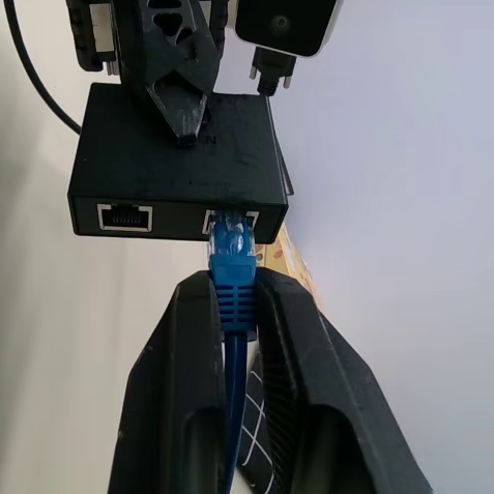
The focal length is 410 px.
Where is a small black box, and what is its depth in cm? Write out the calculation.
Pixel: (138, 185)
Opposite edges: (76, 158), (280, 168)
Apparent size = sqrt((280 - 76)**2 + (168 - 158)**2) = 204 px
Actual size ~ 5.8 cm
Distance = focal length * actual size / apparent size = 410 * 5.8 / 204 = 11.7 cm
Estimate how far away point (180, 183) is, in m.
0.113
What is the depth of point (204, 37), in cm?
13.4
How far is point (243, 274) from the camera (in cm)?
9.8
